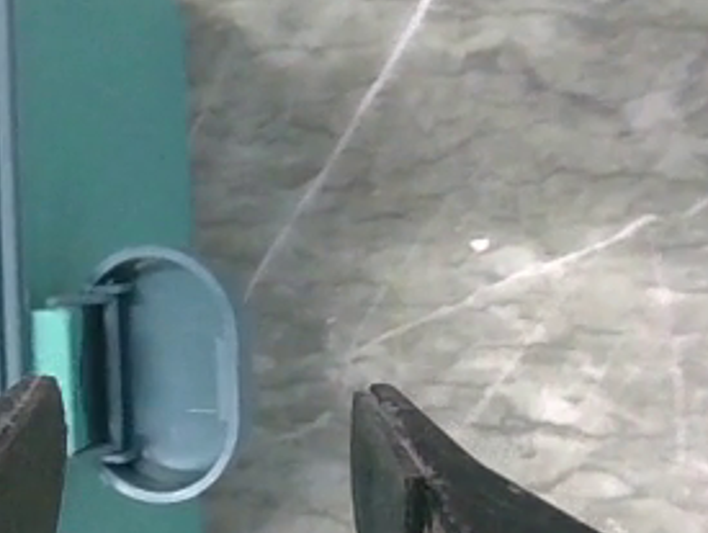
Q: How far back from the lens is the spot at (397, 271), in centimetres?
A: 29.6 cm.
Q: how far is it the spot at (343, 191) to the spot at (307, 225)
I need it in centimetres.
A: 1.4 cm.
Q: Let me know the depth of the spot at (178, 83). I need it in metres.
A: 0.291 m.
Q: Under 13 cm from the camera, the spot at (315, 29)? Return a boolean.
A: False
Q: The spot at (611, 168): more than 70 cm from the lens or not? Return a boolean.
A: False
